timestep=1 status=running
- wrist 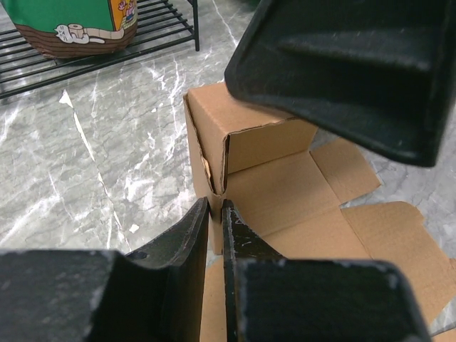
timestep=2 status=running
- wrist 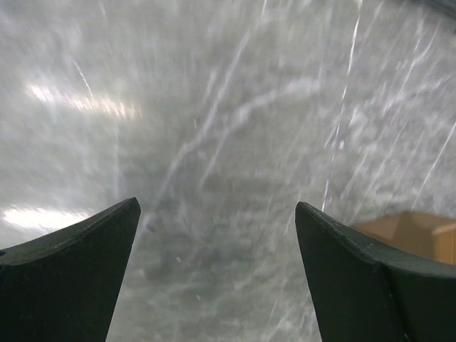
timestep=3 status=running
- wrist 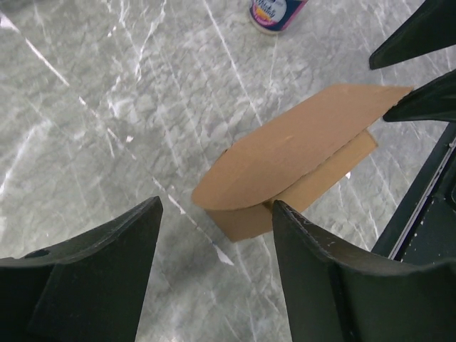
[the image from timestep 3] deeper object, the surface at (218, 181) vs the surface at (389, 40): The surface at (389, 40)
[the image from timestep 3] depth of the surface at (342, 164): 19.9 centimetres
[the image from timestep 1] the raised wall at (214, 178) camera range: 12.9 centimetres
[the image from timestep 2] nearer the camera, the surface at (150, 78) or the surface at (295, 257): The surface at (150, 78)
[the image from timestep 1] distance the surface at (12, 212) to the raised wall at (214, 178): 18.3 centimetres
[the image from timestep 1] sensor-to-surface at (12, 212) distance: 21.3 centimetres
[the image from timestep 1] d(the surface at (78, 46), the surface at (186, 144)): 15.0 centimetres
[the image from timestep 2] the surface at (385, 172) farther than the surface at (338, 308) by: 24.2 centimetres
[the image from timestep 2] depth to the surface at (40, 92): 21.3 centimetres
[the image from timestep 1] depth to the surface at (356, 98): 7.9 centimetres
